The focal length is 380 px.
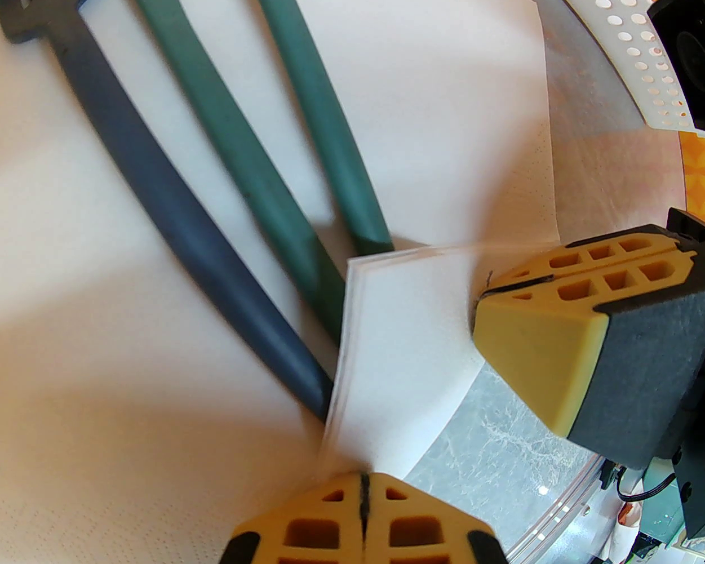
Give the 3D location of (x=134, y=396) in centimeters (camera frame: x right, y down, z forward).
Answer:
(-4.1, 2.1, 6.0)

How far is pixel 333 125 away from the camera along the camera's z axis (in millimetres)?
71

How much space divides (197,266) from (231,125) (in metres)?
0.03

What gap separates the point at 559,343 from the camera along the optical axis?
0.238 ft

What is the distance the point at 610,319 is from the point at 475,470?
0.09 meters

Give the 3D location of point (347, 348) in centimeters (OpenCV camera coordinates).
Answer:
(-0.1, 1.4, 7.7)

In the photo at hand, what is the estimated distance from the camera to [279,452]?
7.7 cm

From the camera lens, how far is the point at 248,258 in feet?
0.23

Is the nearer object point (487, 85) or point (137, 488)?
point (137, 488)

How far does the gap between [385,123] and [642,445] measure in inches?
4.08

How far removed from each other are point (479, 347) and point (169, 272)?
80 mm

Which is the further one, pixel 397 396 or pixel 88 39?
pixel 397 396

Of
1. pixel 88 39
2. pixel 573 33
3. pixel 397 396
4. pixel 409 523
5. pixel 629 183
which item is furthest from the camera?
pixel 629 183

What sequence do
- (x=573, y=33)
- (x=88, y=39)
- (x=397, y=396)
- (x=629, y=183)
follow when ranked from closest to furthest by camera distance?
(x=88, y=39)
(x=397, y=396)
(x=573, y=33)
(x=629, y=183)

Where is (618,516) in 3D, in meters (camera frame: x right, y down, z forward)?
(0.474, 0.411, 0.426)

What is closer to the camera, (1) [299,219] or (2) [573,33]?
(1) [299,219]

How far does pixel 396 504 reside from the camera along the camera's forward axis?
7.0 centimetres

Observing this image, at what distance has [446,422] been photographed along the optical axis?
0.10 m

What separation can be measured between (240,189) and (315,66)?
3.0 centimetres

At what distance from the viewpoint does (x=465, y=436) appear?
0.11 m

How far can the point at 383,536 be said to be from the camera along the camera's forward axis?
59 millimetres

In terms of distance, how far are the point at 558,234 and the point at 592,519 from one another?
0.37m

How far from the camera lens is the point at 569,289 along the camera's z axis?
0.08 metres
